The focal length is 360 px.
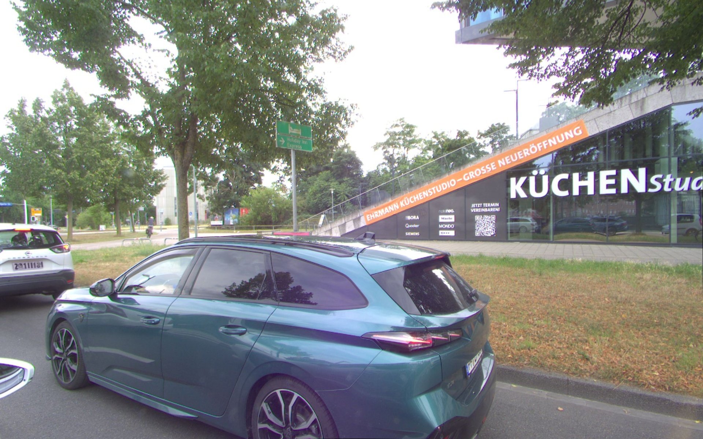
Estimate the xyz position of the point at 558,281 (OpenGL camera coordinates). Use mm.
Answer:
(4450, -1146, -7739)

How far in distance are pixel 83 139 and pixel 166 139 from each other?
92.9ft

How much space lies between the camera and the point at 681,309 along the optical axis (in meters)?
5.39

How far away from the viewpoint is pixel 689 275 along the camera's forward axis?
804 centimetres

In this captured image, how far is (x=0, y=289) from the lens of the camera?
6286 millimetres

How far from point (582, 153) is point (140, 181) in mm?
39343

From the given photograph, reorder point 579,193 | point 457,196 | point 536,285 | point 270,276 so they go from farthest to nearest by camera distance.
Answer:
point 457,196, point 579,193, point 536,285, point 270,276

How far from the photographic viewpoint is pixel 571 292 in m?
6.74

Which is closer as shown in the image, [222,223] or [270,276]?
[270,276]

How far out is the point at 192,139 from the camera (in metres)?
8.61

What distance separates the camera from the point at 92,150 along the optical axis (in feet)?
92.7

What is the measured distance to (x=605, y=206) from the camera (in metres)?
15.1

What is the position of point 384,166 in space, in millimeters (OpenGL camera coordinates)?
(4901, 8726, -54519)

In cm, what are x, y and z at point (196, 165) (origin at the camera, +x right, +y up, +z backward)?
(-417, 157, -963)

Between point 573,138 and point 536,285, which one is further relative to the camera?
point 573,138

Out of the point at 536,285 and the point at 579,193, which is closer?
the point at 536,285

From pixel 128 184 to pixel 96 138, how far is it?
209 inches

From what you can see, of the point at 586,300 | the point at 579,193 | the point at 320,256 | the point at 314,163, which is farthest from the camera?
the point at 579,193

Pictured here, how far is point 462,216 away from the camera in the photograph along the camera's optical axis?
18.6 m

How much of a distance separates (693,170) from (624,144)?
28.4 m

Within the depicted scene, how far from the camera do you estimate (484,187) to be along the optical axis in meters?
17.9

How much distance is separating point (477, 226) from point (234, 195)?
47432 mm

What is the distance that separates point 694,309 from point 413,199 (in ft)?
49.6
